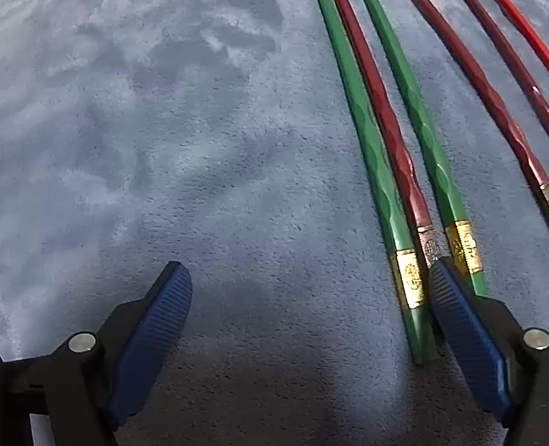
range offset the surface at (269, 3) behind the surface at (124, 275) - 4.2 centimetres
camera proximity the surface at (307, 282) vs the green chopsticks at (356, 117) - the surface at (307, 282)
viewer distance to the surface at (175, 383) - 11.1 centimetres
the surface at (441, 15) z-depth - 16.5 centimetres
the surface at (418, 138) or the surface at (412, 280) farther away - the surface at (418, 138)
